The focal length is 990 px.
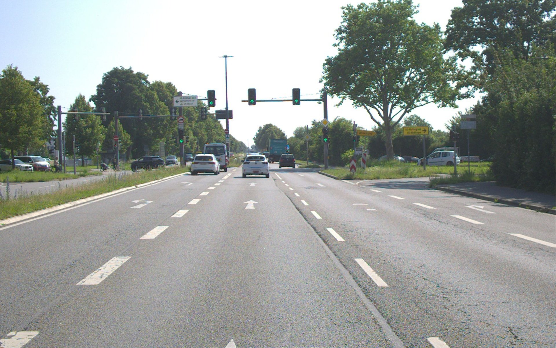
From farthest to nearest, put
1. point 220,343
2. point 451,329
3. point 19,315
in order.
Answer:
1. point 19,315
2. point 451,329
3. point 220,343

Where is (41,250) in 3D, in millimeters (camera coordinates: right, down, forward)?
(-3631, 1229, 15351)

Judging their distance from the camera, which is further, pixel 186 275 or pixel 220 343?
pixel 186 275

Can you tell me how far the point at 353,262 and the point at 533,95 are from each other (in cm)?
2849

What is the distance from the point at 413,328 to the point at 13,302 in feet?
13.3

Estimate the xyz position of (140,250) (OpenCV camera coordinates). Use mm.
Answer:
(-2111, 1227, 15427)

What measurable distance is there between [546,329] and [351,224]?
1245cm

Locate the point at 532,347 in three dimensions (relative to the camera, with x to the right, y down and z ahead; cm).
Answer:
(210, 143, 812)

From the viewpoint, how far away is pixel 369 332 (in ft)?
28.6

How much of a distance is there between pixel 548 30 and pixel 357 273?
43.6 meters

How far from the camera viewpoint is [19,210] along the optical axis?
23.0m

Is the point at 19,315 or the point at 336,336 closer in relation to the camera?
the point at 336,336

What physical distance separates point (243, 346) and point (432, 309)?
275cm

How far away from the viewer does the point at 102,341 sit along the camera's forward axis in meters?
8.10

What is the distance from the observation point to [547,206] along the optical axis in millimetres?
29364

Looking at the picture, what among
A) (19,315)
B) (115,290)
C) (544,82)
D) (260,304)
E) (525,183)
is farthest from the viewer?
(544,82)

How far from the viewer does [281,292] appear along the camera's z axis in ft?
35.9

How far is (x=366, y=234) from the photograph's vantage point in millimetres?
19020

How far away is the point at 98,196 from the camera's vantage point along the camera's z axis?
31689 millimetres

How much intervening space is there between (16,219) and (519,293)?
1299cm

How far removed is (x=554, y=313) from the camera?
32.4 feet

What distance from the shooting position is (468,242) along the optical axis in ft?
57.6

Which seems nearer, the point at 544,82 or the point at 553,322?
the point at 553,322
